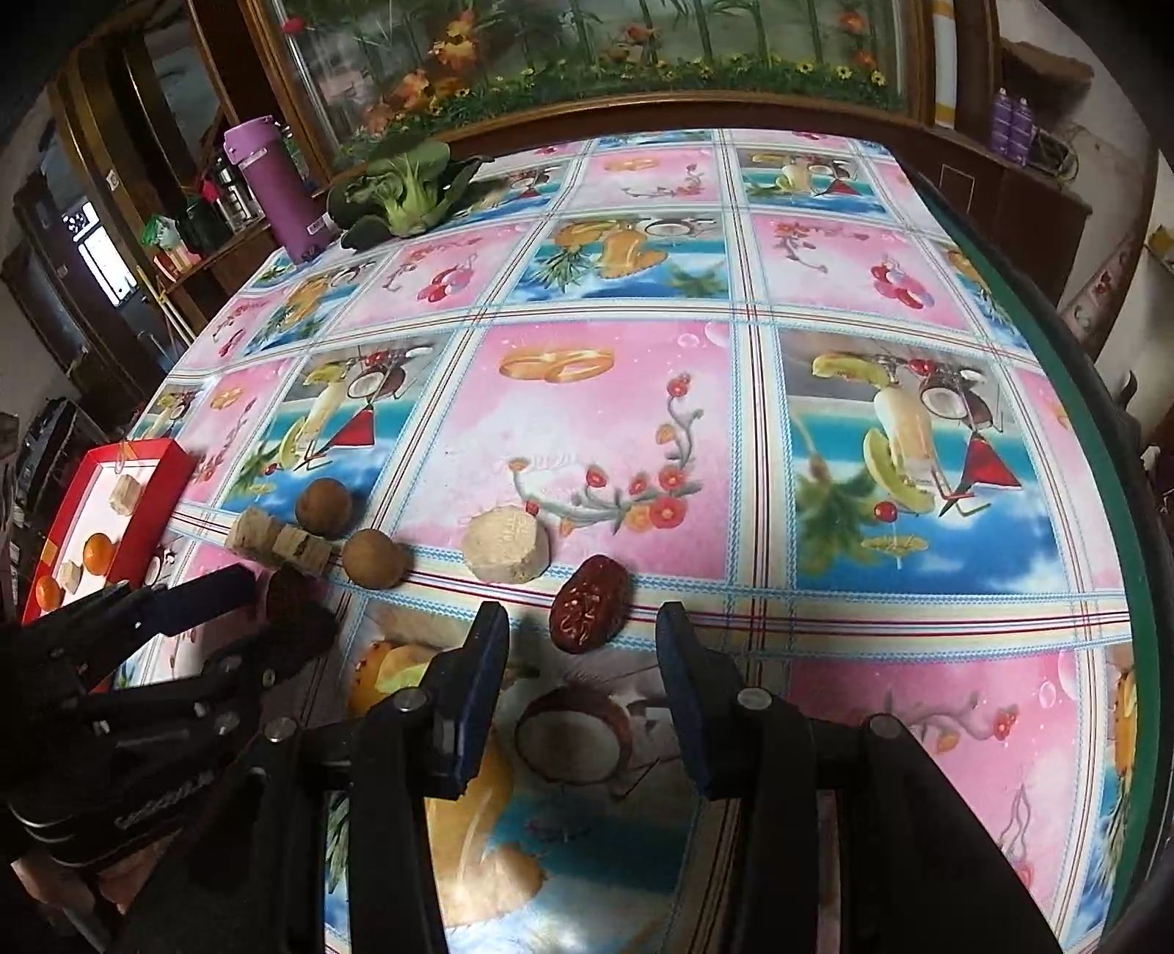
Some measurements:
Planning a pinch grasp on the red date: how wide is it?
2.0 centimeters.
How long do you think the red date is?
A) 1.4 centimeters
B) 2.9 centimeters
B
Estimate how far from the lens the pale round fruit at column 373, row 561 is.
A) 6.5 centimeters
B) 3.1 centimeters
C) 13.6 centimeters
C
